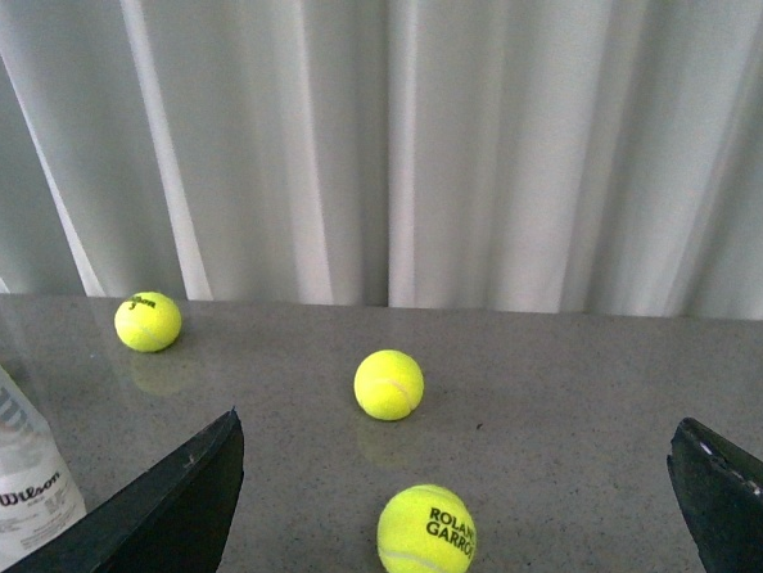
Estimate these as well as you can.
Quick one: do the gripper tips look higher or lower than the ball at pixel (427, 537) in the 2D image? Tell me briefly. In the 2D image, the gripper tips appear higher than the ball at pixel (427, 537).
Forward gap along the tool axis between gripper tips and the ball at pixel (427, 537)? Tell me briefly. 13.6 centimetres from the fingertips.
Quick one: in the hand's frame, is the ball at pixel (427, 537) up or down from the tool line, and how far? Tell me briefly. The ball at pixel (427, 537) is 21.9 centimetres down.
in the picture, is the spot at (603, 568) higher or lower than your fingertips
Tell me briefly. In the picture, the spot at (603, 568) appears lower than the fingertips.
